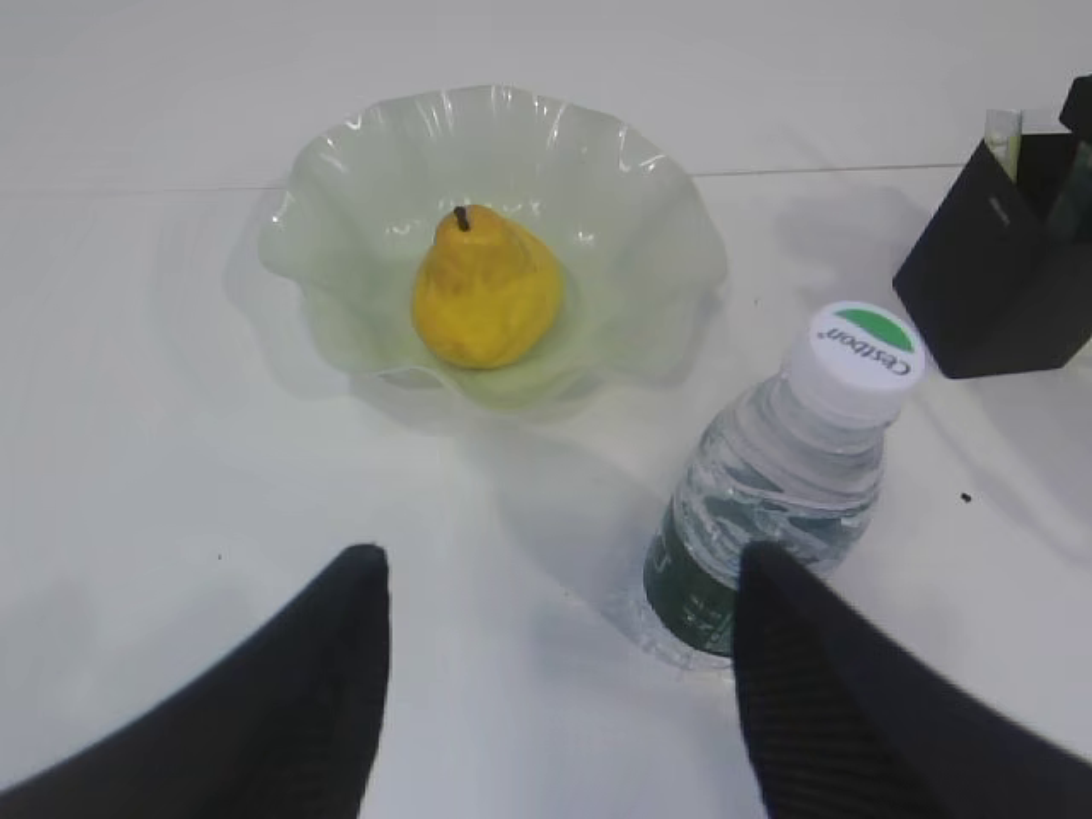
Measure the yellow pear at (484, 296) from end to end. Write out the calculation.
Actual span ≈ 7.0 cm
Edge pixels: (452, 362), (520, 226)
Apparent span = √((520 − 452)² + (362 − 226)²) = 152 px
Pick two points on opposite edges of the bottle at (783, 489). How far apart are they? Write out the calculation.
Actual span ≈ 5.5 cm
Edge pixels: (699, 447), (864, 529)
Apparent span = √((864 − 699)² + (529 − 447)²) = 184 px
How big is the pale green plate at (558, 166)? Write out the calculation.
Actual span ≈ 20.6 cm
Edge pixels: (286, 194), (700, 298)
Apparent span = √((700 − 286)² + (298 − 194)²) = 427 px
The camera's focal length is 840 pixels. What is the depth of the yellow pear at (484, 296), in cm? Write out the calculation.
Distance = focal length × actual span ÷ apparent span = 840 × 7.0 ÷ 152 = 38.7 cm
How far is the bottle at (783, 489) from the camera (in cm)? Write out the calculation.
Distance = focal length × actual span ÷ apparent span = 840 × 5.5 ÷ 184 = 25.1 cm
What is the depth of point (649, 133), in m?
0.547
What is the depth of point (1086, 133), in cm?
40.2
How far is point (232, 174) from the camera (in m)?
0.485
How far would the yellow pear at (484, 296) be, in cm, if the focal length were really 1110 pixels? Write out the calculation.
Distance = focal length × actual span ÷ apparent span = 1110 × 7.0 ÷ 152 = 51.1 cm
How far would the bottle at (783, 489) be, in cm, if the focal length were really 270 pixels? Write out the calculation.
Distance = focal length × actual span ÷ apparent span = 270 × 5.5 ÷ 184 = 8.1 cm
